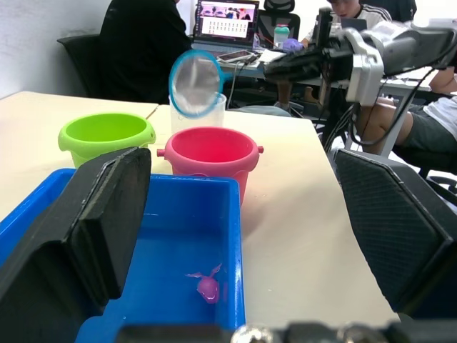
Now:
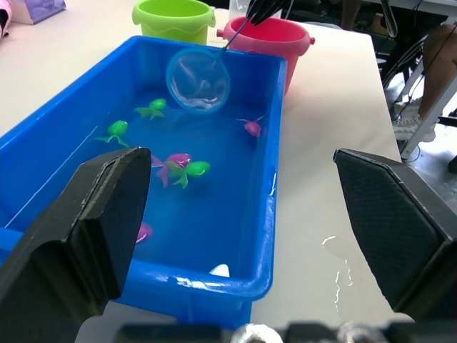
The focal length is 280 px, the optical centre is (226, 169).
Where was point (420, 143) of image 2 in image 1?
hidden
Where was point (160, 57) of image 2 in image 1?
hidden
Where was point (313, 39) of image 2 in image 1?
[261, 148]
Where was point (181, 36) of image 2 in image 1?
hidden
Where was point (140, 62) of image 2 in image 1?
hidden
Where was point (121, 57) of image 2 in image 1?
[38, 205]
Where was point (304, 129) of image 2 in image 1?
[268, 248]
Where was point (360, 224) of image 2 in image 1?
on the gripper
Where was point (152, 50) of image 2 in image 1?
hidden
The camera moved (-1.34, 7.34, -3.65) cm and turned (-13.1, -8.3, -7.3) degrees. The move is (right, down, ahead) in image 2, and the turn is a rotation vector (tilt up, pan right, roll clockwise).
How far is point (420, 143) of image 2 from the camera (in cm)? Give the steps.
Match in image 1: hidden, so can't triangulate
Depth by eye ~ 145.6 cm
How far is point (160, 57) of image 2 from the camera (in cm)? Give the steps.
Match in image 1: hidden, so can't triangulate
Depth by eye ~ 32.9 cm
